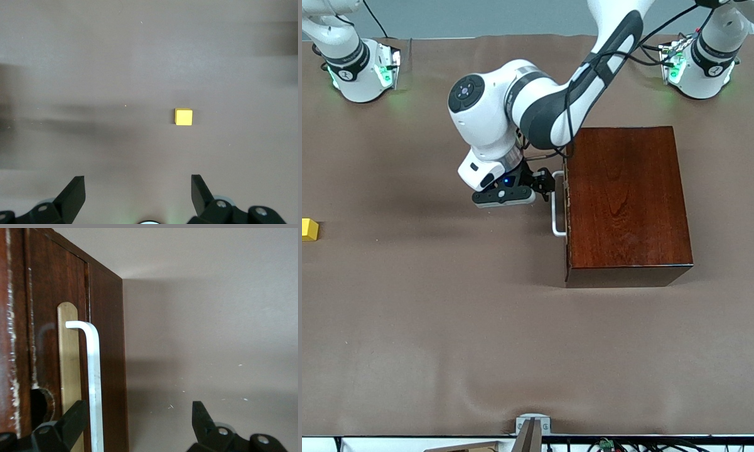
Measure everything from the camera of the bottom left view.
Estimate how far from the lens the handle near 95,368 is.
Maybe 7.0 in.
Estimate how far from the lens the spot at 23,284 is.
Maybe 5.7 in.
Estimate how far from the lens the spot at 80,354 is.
Maybe 8.1 in.
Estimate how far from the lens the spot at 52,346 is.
Maybe 6.7 in.
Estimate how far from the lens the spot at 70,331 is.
Maybe 7.5 in.
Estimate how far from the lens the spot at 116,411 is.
Maybe 11.7 in.
